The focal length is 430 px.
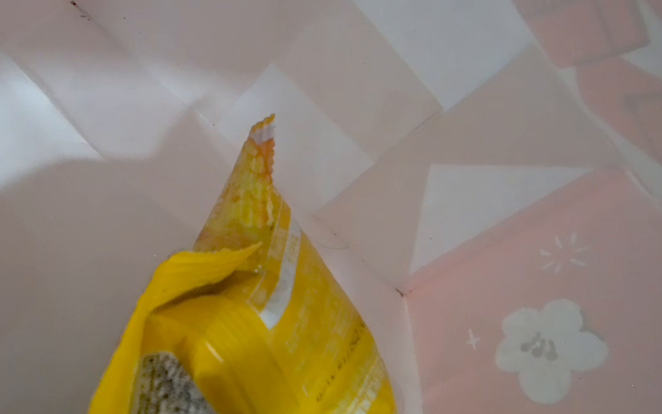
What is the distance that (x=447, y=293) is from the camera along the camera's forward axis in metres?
0.262

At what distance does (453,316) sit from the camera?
0.254 meters

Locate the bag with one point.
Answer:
(324,360)

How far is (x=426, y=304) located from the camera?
26.5 cm

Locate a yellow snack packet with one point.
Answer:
(245,347)

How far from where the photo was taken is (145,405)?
0.069 m

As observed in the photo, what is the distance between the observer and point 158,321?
8.1cm

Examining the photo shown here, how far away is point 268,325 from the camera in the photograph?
94mm

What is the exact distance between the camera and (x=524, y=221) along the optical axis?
0.817 ft

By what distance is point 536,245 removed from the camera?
0.245m
